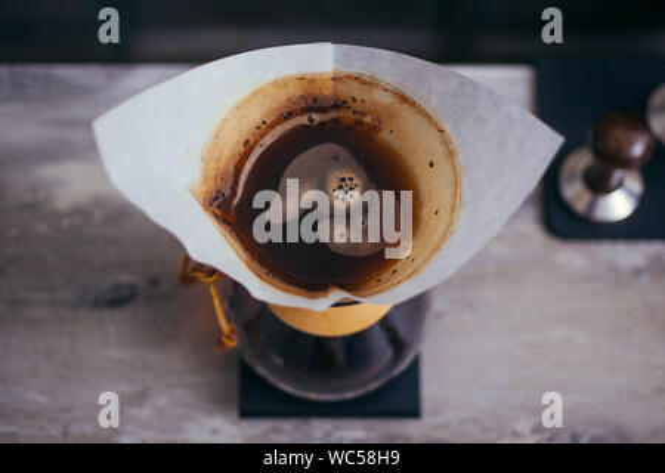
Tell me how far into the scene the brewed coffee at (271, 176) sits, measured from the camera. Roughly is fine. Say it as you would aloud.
Fifty-two centimetres
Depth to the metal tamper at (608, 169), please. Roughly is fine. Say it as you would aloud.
Sixty-one centimetres
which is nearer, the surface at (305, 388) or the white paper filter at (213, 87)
The white paper filter at (213, 87)
